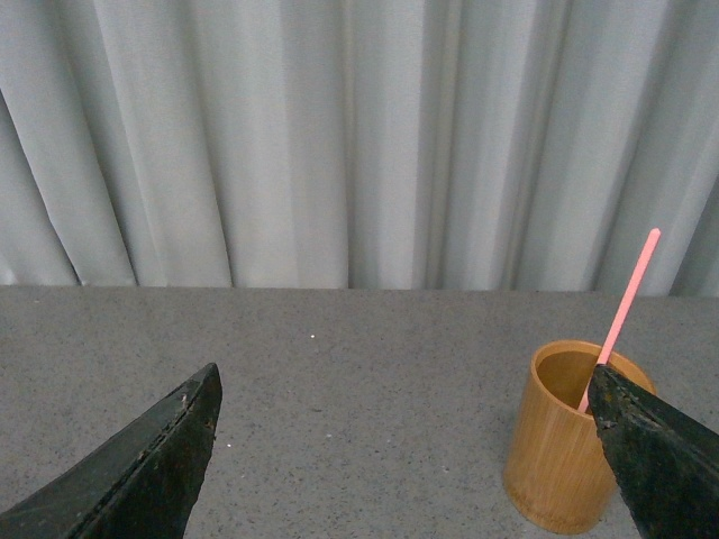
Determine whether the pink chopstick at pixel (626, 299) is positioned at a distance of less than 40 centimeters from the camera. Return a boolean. true
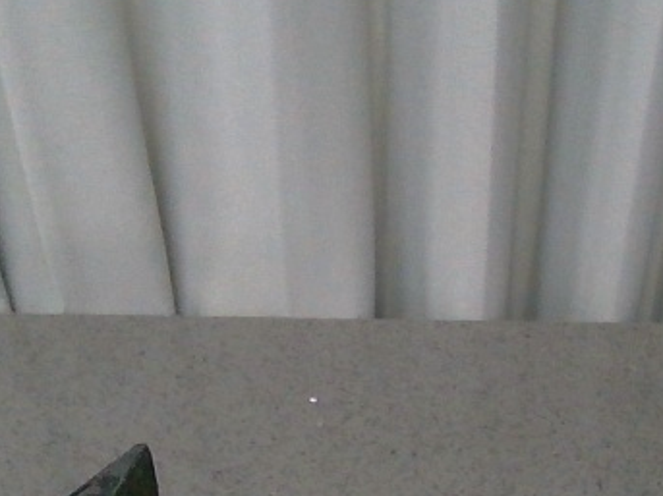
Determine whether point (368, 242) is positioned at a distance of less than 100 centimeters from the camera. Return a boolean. true
